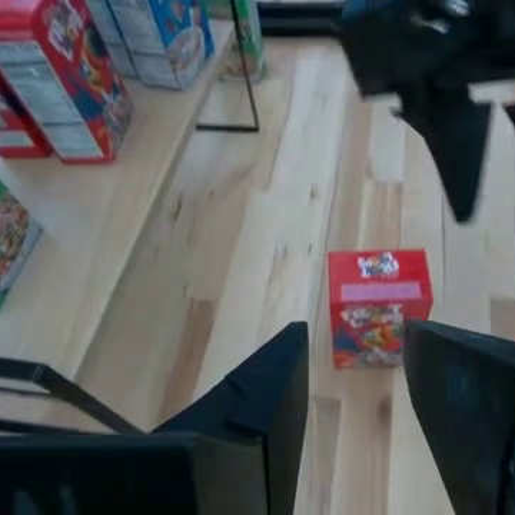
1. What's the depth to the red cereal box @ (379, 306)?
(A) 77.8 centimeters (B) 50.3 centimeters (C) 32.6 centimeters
(C) 32.6 centimeters
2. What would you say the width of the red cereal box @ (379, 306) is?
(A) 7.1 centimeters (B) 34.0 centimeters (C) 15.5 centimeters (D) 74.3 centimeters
(A) 7.1 centimeters
